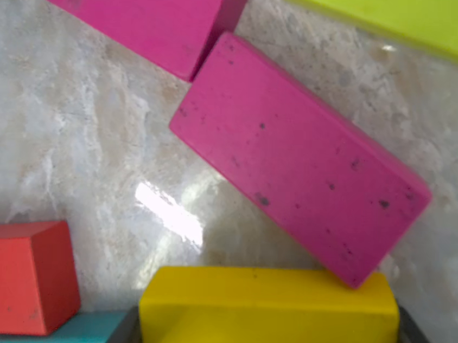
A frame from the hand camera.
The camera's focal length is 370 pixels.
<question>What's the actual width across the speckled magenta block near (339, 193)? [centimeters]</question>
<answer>2.9 cm.</answer>
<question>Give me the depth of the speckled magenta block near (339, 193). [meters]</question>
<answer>0.087 m.</answer>
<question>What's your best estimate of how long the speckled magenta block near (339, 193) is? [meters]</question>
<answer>0.061 m.</answer>
